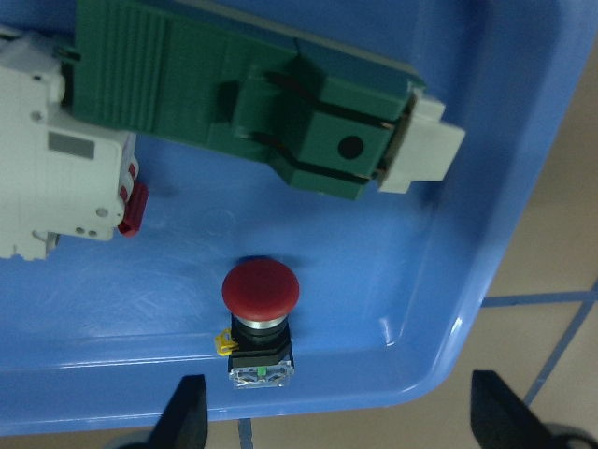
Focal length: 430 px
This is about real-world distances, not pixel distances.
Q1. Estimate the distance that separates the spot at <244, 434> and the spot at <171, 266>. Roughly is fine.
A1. 190 mm

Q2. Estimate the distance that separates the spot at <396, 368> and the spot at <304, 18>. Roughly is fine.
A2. 221 mm

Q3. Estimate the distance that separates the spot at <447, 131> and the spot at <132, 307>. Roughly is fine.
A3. 189 mm

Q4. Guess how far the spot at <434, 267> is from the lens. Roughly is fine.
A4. 243 mm

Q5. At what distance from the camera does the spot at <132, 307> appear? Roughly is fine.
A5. 244 mm

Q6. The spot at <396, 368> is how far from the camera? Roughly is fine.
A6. 287 mm

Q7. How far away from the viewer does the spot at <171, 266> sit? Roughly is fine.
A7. 229 mm

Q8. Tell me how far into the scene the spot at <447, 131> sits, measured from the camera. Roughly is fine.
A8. 159 mm

